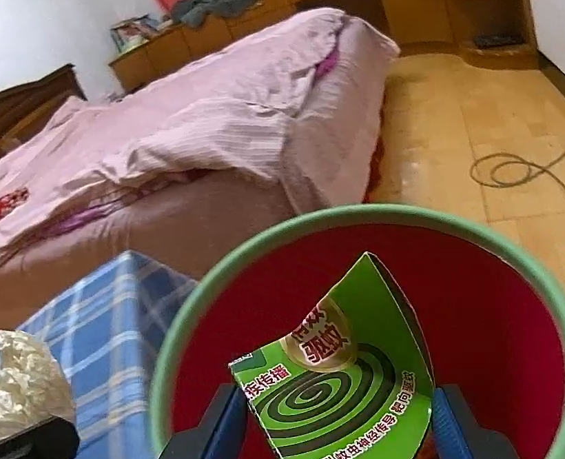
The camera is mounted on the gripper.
The green box at column 339, row 391 sits 12 centimetres from the camera.
The scene depth at the point at column 287, row 54 is 131 centimetres.
Seen from the camera, the point at column 508, row 181 lies at a depth of 122 centimetres.
Looking at the point at column 9, row 195 and the point at column 541, row 283, what sits nearer the lens is the point at column 541, row 283.
